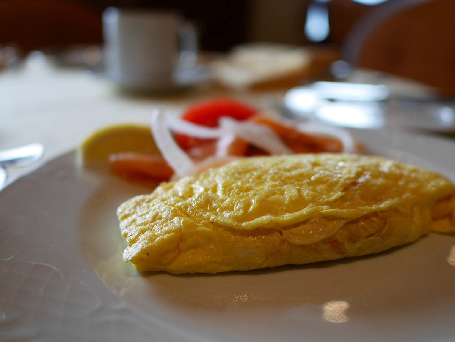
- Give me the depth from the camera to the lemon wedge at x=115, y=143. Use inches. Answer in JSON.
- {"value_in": 11.1}
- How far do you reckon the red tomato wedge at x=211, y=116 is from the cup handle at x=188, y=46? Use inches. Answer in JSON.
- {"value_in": 10.9}
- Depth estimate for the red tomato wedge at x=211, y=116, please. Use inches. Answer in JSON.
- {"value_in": 12.7}
